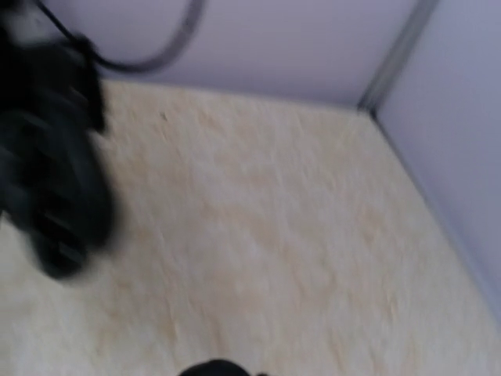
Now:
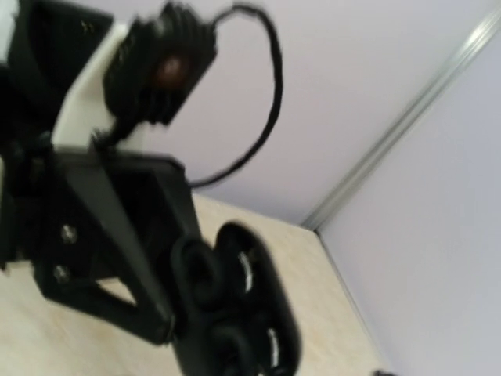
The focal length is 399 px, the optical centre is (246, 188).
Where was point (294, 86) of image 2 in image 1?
out of view
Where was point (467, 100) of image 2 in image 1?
out of view
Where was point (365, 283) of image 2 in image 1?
[426, 161]
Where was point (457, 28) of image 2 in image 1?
out of view
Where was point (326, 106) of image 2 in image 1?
out of view
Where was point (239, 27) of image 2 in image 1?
out of view
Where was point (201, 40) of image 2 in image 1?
moved
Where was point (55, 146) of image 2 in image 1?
out of view
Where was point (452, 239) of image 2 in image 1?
out of view
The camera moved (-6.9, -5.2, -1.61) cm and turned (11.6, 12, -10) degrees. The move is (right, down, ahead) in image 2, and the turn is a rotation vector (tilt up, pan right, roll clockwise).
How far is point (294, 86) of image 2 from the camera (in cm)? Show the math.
In image 1: out of view, so can't triangulate
Depth ≈ 73.4 cm
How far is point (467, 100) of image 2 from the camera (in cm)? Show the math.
In image 1: out of view, so can't triangulate
Depth ≈ 76.1 cm
